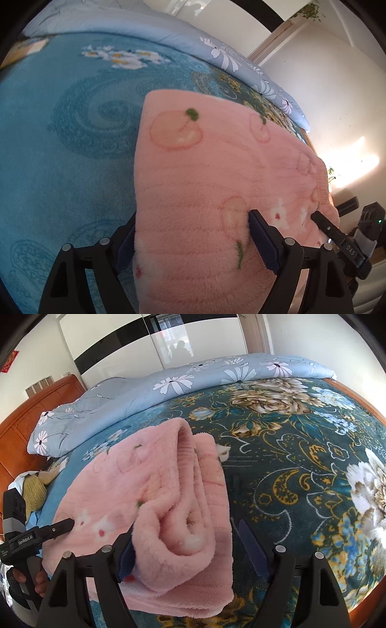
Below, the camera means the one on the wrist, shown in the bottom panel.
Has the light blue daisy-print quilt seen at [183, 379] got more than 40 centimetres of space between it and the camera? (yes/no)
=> Yes
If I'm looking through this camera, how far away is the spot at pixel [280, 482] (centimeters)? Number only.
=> 17.7
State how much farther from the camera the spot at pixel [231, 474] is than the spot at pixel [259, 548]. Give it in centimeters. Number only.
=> 13.9
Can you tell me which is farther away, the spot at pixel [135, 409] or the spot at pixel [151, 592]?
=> spot at pixel [135, 409]
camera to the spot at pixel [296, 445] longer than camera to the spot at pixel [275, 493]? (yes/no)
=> Yes
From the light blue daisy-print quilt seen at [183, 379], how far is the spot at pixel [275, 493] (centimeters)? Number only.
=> 56.0
